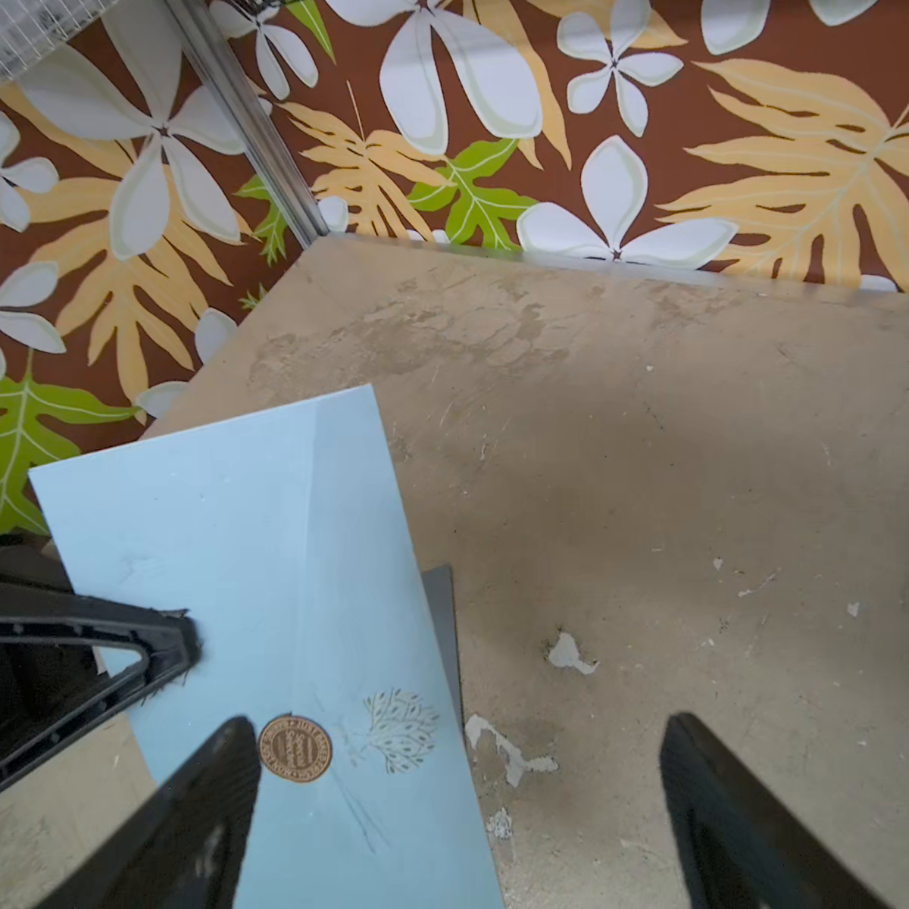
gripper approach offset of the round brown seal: 5 cm
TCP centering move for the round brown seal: Left by 6 cm, down by 7 cm
